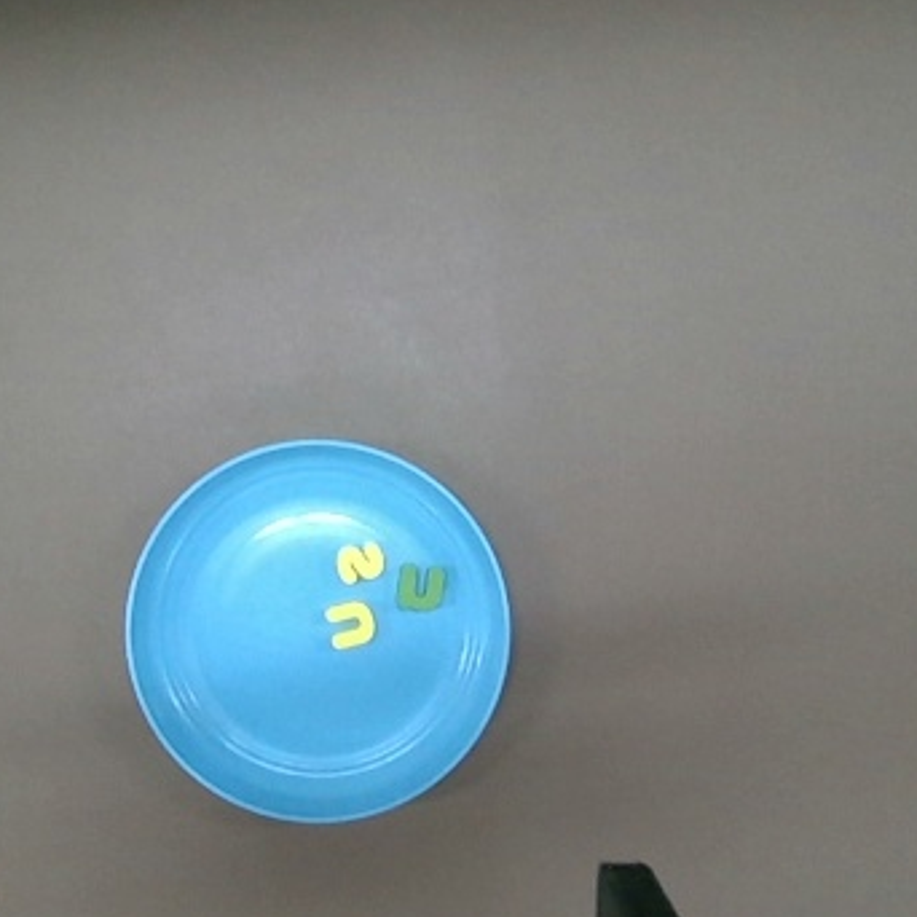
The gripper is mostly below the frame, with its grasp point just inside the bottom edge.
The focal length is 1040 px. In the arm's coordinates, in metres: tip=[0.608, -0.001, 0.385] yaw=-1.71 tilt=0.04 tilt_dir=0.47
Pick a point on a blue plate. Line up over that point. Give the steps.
Blue plate: pixel (317, 618)
Going straight down, the gripper lands at: (360, 574)
Offset right in the image ~ -0.024 m
Offset up in the image ~ -0.024 m
Image right, in the arm's axes = (cos(yaw), sin(yaw)) = (cos(-1.71), sin(-1.71)) = (-0.139, -0.990)
Image up, in the arm's axes = (-sin(yaw), cos(yaw)) = (0.990, -0.139)
Move = offset right * image right + offset up * image up = -0.024 * (-0.139, -0.990) + (-0.024) * (0.990, -0.139) = (-0.020, 0.027) m
Goal = tip + move = (0.608, -0.001) + (-0.020, 0.027) = (0.588, 0.026) m
Length of the move = sqrt((-0.020)**2 + 0.027**2) = 0.034 m
Lined up before the move (within 0.02 m)? 0.034 >= 0.02, so no
